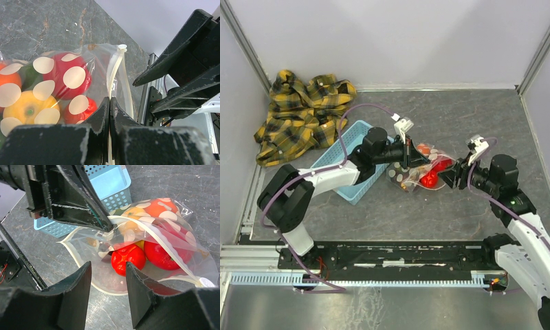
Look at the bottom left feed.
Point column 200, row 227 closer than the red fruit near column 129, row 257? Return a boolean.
False
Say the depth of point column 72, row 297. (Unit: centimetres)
7.4 cm.
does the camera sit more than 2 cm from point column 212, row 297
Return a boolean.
True
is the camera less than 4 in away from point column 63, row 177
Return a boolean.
False
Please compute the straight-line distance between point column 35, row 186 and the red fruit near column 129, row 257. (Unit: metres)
0.169 m.
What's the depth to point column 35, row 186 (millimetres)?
156 mm.
